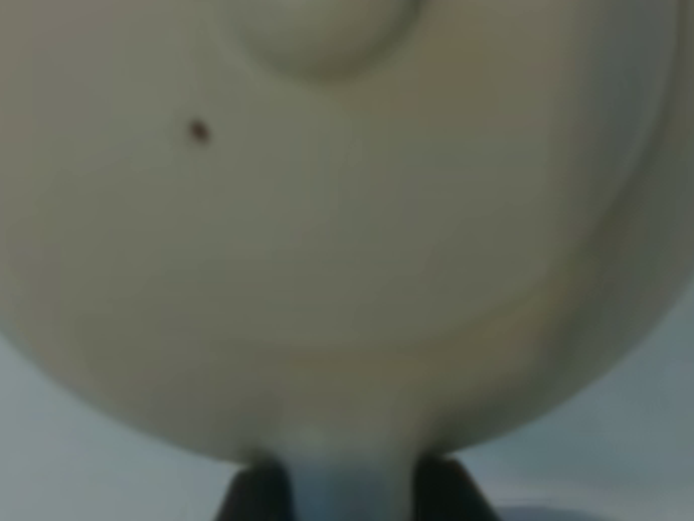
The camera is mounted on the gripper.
<question>Along the viewing direction, how far away is pixel (280,499) in millimeters? Return JSON.</question>
<answer>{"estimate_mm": 108}</answer>
<question>Range to pixel (515,457) in millimeters? Return JSON.</question>
<answer>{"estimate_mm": 259}</answer>
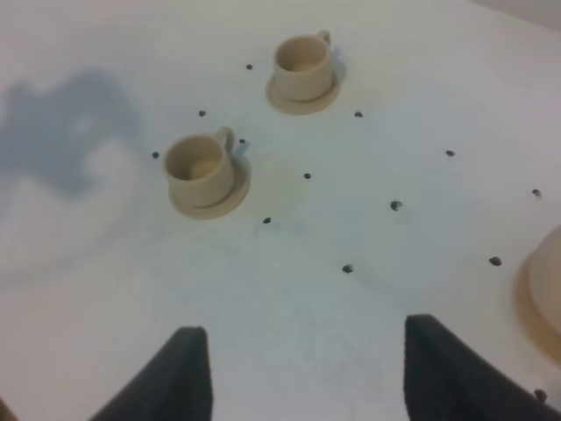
<question>Along the viewing direction, how far away is pixel (39,107) in millimeters? Return JSON.</question>
<answer>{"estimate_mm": 576}</answer>
<question>Range to pixel (102,89) in millimeters? Return JSON.</question>
<answer>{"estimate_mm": 579}</answer>
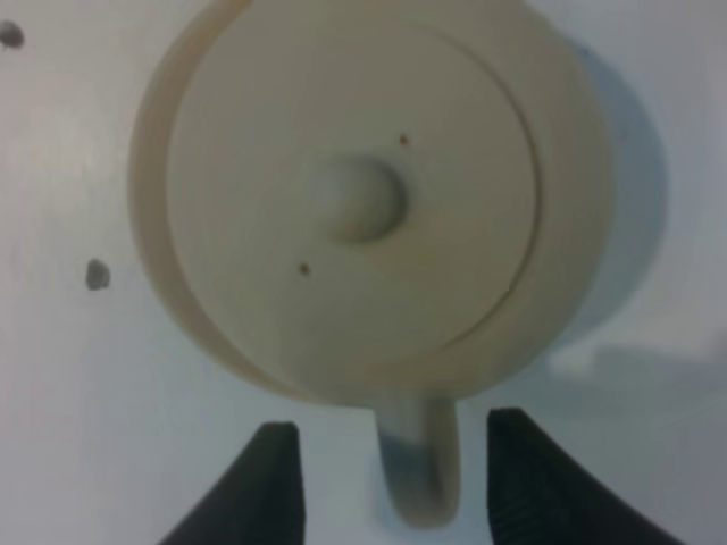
<question>Along the viewing direction, how far away is pixel (468,487) in millimeters? Return JSON.</question>
<answer>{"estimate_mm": 190}</answer>
<question>Range to pixel (136,434) in millimeters? Return JSON.</question>
<answer>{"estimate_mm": 195}</answer>
